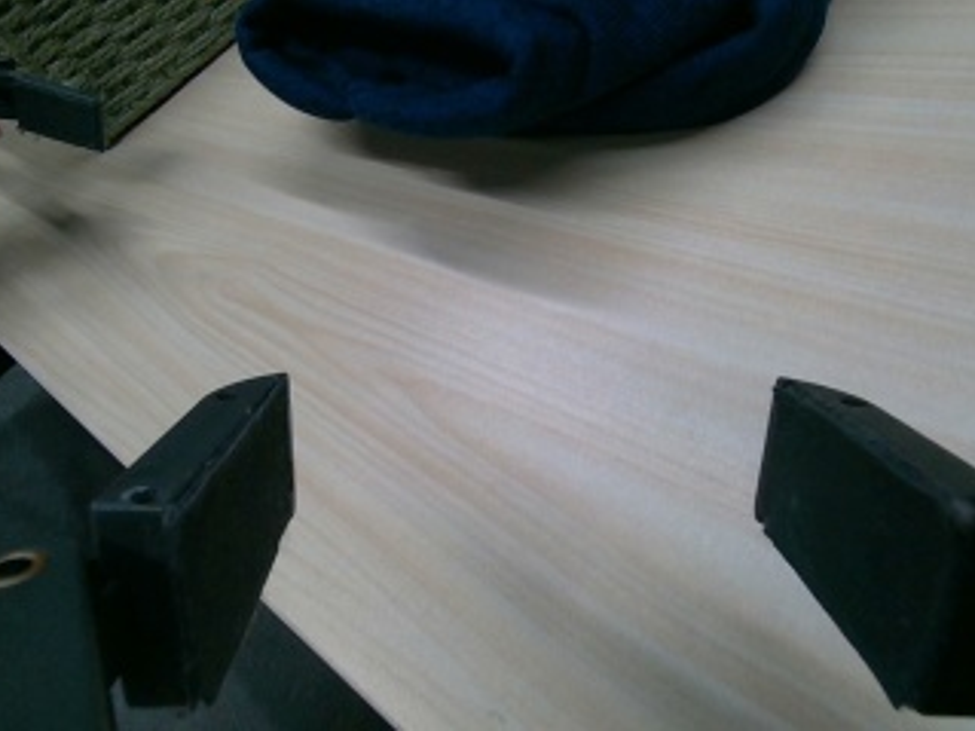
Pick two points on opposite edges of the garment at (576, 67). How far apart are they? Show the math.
Real size: about 19.7 cm
Edge pixels: (246, 67), (802, 67)
Apparent size = 802 - 246 = 556 px
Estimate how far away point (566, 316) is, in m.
0.183
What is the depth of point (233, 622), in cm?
7.6
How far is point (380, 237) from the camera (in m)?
0.237
